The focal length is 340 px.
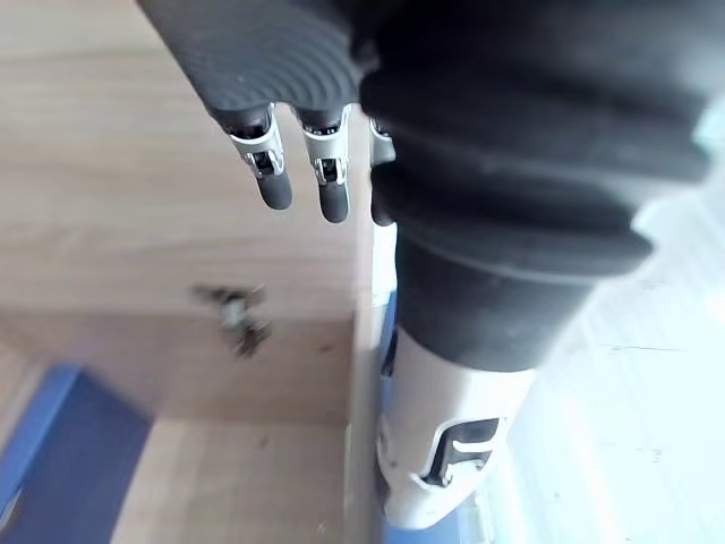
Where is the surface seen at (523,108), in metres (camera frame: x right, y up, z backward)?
(0.018, 0.021, -0.041)

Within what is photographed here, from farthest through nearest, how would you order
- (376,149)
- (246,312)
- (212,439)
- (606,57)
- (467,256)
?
(212,439)
(246,312)
(376,149)
(467,256)
(606,57)

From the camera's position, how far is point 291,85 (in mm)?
67

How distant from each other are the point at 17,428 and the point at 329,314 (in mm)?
346

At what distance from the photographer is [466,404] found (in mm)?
92

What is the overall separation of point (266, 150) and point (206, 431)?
1.759ft

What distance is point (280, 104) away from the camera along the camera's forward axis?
180 millimetres

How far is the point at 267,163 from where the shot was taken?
0.559ft

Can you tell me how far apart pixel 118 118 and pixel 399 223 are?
19.8 cm

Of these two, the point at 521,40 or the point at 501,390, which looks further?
the point at 501,390

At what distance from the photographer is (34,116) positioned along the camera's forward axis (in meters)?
0.184

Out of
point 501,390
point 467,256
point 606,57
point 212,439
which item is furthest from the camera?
point 212,439

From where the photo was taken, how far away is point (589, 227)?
47 millimetres

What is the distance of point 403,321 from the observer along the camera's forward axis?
3.91 inches

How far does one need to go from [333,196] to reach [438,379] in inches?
5.64

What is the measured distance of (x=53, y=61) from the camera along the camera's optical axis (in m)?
0.167

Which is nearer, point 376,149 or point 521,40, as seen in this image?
point 521,40

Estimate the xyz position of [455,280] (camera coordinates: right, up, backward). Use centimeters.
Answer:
(1.7, 0.0, -6.7)

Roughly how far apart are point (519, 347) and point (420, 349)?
0.092 ft

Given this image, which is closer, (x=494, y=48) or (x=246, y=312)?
(x=494, y=48)

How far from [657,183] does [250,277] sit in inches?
10.02

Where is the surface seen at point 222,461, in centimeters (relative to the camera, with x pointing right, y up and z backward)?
(-23.0, -27.8, -53.0)

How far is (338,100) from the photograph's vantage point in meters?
0.070
